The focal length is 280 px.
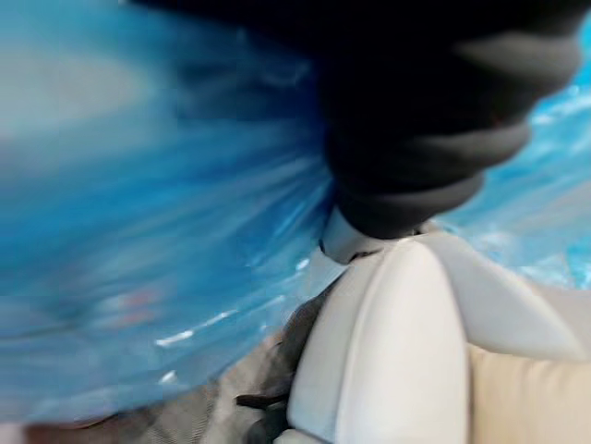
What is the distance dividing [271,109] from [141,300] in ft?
0.24

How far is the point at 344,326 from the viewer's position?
59.7cm

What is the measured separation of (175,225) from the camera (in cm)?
8.2

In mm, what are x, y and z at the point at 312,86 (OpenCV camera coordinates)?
(2, -27, 52)

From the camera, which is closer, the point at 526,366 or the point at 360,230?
the point at 360,230

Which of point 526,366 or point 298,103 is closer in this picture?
point 298,103

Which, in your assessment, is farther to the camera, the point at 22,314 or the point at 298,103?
the point at 22,314

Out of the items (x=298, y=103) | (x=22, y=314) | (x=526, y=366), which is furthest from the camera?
(x=526, y=366)

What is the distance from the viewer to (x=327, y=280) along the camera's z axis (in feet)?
0.37

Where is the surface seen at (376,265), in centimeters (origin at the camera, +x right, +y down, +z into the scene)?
(19.1, 9.5, 73.4)

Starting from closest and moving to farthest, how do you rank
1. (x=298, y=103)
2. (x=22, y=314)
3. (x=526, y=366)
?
1. (x=298, y=103)
2. (x=22, y=314)
3. (x=526, y=366)

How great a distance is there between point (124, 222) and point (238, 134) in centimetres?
3.6

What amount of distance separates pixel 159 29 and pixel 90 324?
3.58 inches

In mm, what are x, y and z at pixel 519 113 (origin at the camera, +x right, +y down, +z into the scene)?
(33, -18, 43)

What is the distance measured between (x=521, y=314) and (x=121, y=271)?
1.03m

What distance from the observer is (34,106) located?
5.1 centimetres

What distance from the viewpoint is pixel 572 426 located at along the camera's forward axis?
0.63 metres

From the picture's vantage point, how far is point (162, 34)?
0.05 meters

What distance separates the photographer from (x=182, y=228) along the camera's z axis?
0.08 metres

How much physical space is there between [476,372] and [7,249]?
3.192 feet

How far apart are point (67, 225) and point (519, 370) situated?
1.00 meters

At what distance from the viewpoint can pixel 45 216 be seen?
6.5 cm

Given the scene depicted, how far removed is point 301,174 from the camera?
0.235 feet
